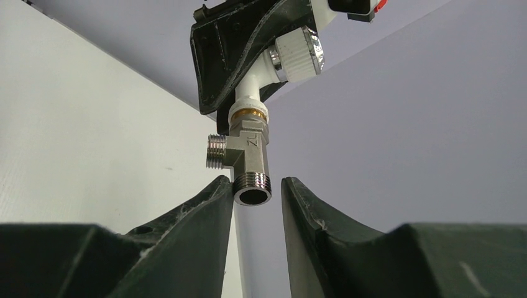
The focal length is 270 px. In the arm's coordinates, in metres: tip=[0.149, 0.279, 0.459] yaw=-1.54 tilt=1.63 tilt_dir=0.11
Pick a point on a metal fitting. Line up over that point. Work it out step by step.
Metal fitting: pixel (237, 151)
Where the gripper would land: (257, 180)
Error right in the image ≈ -0.010 m
Error up in the image ≈ 0.019 m
Image right, in the arm's axes = (cos(yaw), sin(yaw)) = (cos(-1.54), sin(-1.54)) = (0.031, -1.000)
Image up, in the arm's axes = (-sin(yaw), cos(yaw)) = (1.000, 0.031)
Move = error right · image right + error up · image up = -0.010 · (0.031, -1.000) + 0.019 · (1.000, 0.031) = (0.019, 0.011) m
Target = tip + move = (0.149, 0.279) + (0.019, 0.011) = (0.168, 0.290) m
Length of the move = √(0.019² + 0.011²) = 0.022 m
Lined up before moving (within 0.02 m)? 0.022 ≥ 0.02, so no
